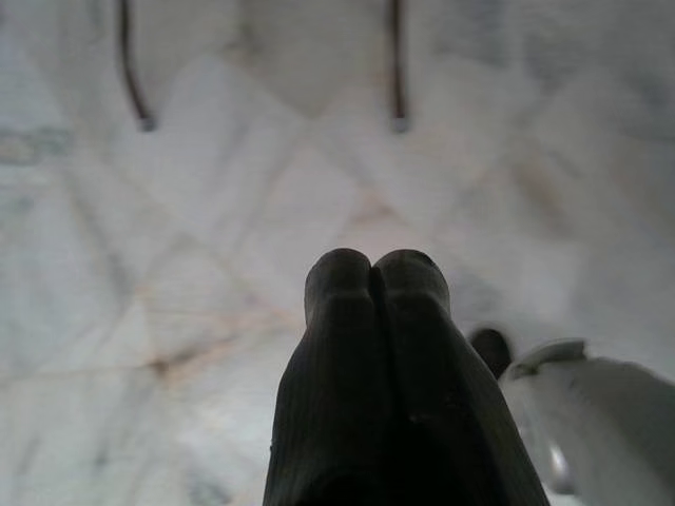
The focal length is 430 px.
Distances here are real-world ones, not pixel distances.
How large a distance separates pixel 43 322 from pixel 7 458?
279mm

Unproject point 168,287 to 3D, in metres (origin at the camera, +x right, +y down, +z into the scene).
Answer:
(-0.299, 0.059, 0.740)

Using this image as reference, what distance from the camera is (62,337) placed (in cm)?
80.4

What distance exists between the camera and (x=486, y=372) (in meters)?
0.069

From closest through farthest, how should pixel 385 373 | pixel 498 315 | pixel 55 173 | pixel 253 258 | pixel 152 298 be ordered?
pixel 385 373 → pixel 498 315 → pixel 253 258 → pixel 152 298 → pixel 55 173

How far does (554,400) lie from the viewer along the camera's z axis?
254 mm

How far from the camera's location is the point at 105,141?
2.608 feet

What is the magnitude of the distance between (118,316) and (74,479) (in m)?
0.320

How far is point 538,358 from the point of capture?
310 millimetres

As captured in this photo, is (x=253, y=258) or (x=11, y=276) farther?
(x=11, y=276)

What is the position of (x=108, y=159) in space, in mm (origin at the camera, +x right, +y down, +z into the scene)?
(-434, -175, 792)

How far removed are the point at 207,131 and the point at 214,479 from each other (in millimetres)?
592

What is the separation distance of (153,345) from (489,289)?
0.568 meters

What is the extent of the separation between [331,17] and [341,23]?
2.3 cm

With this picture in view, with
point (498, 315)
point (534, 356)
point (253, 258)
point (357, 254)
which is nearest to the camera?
point (357, 254)

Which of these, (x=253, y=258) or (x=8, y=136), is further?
(x=8, y=136)

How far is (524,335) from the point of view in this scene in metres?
0.581

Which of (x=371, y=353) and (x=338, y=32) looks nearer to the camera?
(x=371, y=353)

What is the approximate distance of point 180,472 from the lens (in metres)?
0.721

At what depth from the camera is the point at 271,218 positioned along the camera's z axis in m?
0.684

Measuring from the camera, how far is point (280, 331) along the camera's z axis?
26.23 inches

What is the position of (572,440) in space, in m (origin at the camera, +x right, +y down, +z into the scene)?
(0.126, 0.102, 0.230)

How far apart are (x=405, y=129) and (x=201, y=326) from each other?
0.456 metres
